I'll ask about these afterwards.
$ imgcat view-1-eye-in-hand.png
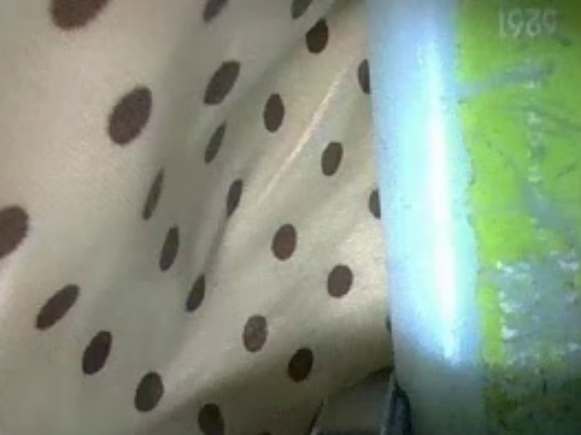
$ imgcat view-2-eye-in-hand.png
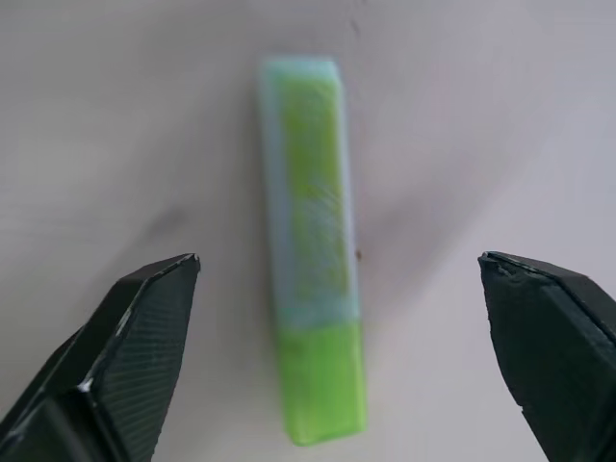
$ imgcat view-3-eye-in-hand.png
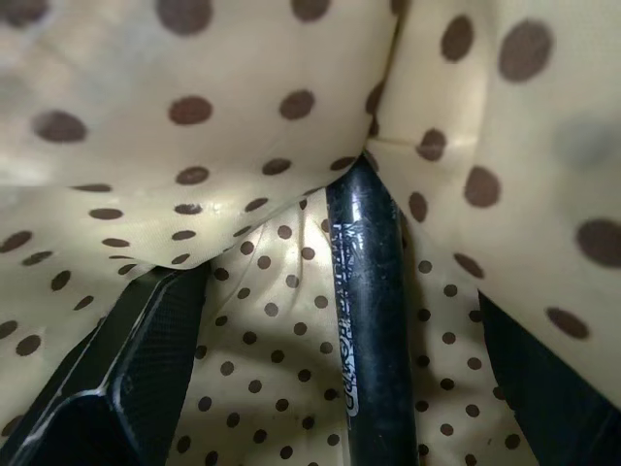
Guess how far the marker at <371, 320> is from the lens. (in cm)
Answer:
Depth: 8.2 centimetres.
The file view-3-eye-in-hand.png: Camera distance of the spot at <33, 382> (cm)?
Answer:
I'd say 8.3 centimetres.
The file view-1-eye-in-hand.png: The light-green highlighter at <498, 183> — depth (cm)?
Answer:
I'd estimate 8.4 centimetres.
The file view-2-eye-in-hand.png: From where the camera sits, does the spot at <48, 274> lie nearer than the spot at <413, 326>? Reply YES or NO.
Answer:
YES
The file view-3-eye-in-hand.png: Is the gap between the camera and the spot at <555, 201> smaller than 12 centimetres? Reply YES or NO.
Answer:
YES
